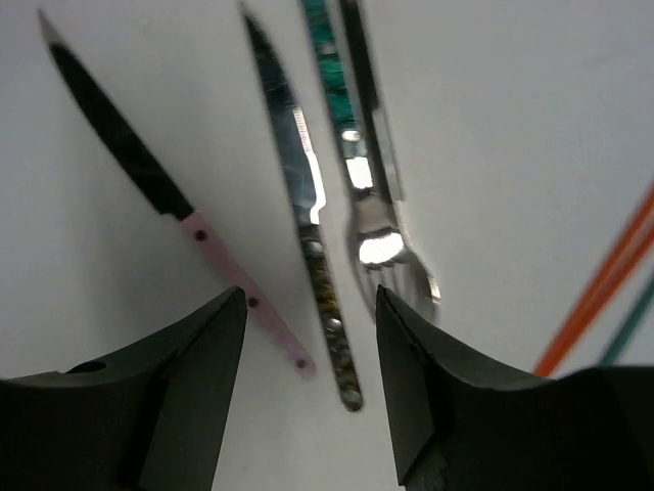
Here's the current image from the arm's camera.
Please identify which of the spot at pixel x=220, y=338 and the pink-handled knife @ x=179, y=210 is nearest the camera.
the spot at pixel x=220, y=338

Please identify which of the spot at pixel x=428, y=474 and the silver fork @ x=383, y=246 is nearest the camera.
the spot at pixel x=428, y=474

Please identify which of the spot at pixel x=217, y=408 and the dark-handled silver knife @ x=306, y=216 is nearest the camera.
the spot at pixel x=217, y=408

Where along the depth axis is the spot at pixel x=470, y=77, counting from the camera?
~0.227 metres

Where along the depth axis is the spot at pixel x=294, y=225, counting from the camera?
~0.226 metres

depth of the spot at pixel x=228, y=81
~0.211 metres

